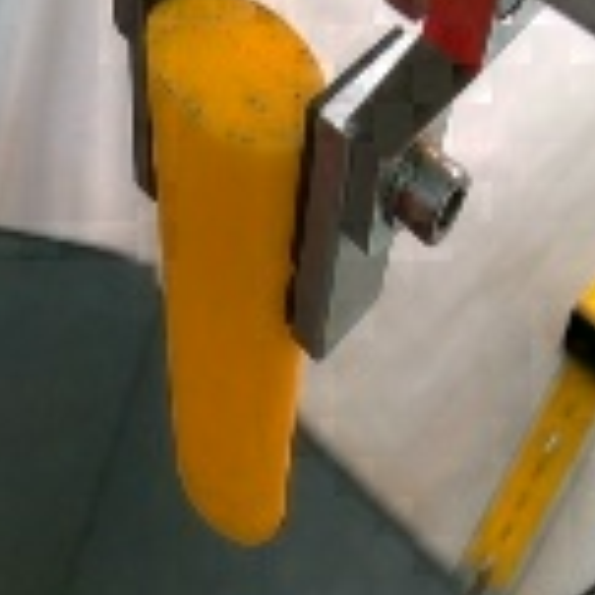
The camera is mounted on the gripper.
Estimate how far from the lens the point at x=563, y=484 is. A rough figure will do. -> Around 55 cm.
Is the point at x=587, y=238 at less than 25 cm from the camera? True or false? -> false
For this image, determine the depth of the point at x=110, y=228. A rough figure will do. -> It's roughly 81 cm from the lens.
Is it the case that the point at x=184, y=125 lies farther from the camera than the point at x=218, y=351? True or false? -> false
What distance separates the point at x=494, y=533 from the camera? A rough figure will do. -> I'd say 57 cm.
Work out how far the point at x=2, y=513 is from the camera's viewpoint. A rough figure will do. -> That's 48 cm.
how far is it the point at x=563, y=484 to the point at x=587, y=238
A rough figure will do. -> The distance is about 13 cm.
